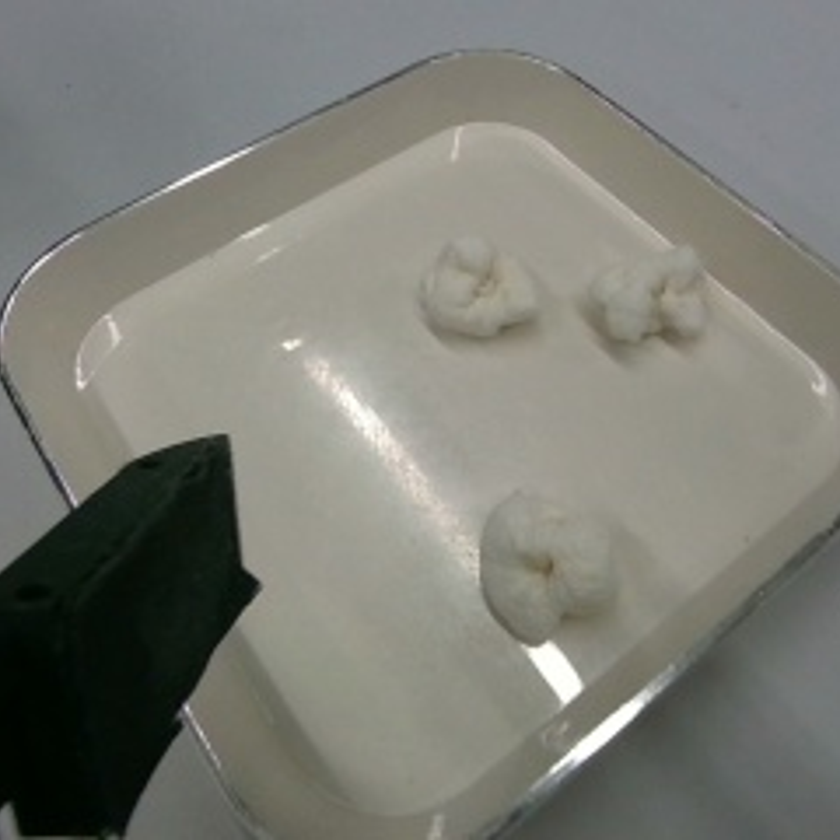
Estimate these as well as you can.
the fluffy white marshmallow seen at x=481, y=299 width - 1 inch
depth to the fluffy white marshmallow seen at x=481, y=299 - 7 inches
